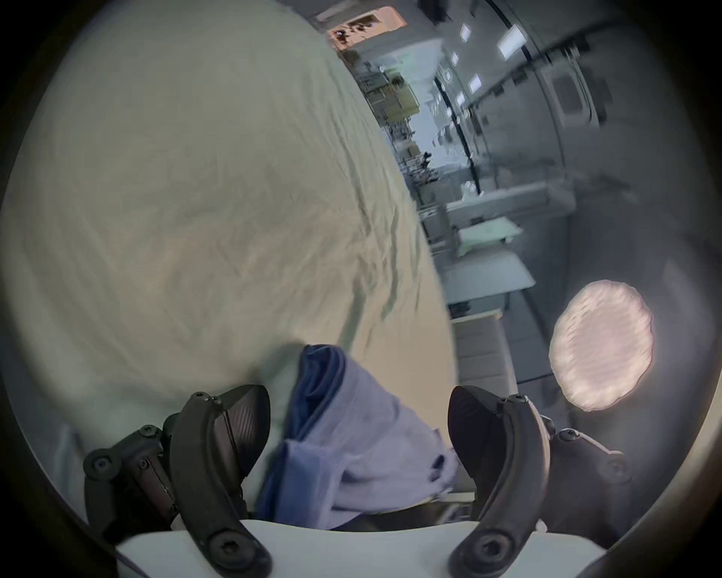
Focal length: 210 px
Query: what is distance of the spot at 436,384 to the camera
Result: about 58.5 centimetres
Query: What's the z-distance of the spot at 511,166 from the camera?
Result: about 546.1 centimetres
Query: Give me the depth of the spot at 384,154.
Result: about 67.9 centimetres
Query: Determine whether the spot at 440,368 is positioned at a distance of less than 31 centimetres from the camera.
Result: nope
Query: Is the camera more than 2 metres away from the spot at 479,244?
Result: yep
